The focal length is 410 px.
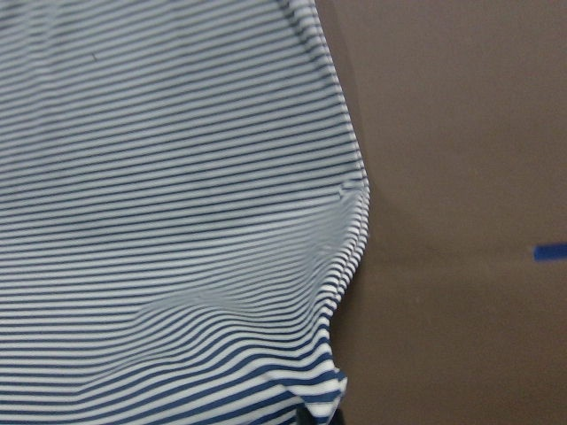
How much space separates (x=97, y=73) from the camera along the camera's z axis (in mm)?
317

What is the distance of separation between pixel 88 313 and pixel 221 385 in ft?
0.57

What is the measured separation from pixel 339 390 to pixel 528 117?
204 mm

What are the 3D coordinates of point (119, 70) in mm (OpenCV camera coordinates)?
(-127, -108, 313)

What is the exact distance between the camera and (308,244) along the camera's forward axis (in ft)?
0.87

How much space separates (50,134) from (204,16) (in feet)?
0.52

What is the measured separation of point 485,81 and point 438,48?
3.6 centimetres

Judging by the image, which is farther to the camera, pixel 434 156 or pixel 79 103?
pixel 79 103

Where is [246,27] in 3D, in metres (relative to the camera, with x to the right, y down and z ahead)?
(-0.026, -0.127, 0.284)

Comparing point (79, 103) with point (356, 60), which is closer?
point (356, 60)

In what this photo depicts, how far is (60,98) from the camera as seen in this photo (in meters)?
0.33

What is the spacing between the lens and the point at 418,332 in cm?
27.8

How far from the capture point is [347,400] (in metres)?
0.29

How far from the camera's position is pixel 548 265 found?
0.845 feet

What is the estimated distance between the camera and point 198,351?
0.22m

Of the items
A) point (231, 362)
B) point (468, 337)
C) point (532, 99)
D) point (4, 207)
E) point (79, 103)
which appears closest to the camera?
point (231, 362)

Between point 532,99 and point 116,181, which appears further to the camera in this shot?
point 116,181

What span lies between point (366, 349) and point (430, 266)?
7.3 centimetres

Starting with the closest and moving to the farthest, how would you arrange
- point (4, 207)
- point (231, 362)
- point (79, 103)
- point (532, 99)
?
point (231, 362)
point (532, 99)
point (79, 103)
point (4, 207)

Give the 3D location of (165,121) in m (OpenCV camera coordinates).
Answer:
(-0.090, -0.067, 0.308)

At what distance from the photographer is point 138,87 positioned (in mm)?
311

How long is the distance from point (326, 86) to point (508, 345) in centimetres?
20.7

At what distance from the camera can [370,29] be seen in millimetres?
264
